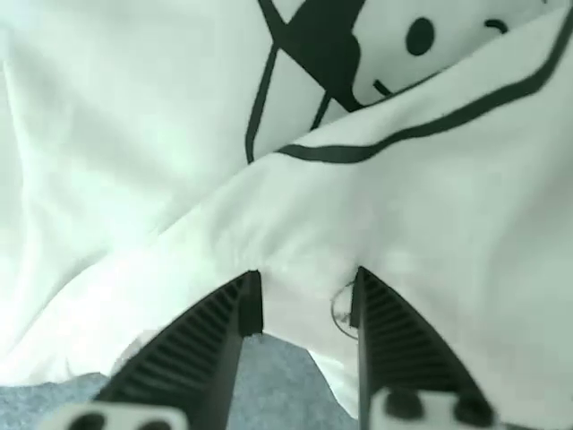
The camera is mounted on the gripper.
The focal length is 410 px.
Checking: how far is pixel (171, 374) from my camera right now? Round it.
0.09 m

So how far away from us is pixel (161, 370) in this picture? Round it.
0.09 m

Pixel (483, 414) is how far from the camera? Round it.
0.08 m

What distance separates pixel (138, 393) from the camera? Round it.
0.08 m

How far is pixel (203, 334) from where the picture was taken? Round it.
0.10 m

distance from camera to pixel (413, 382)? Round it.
0.08 m

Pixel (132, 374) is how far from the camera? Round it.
0.09 m

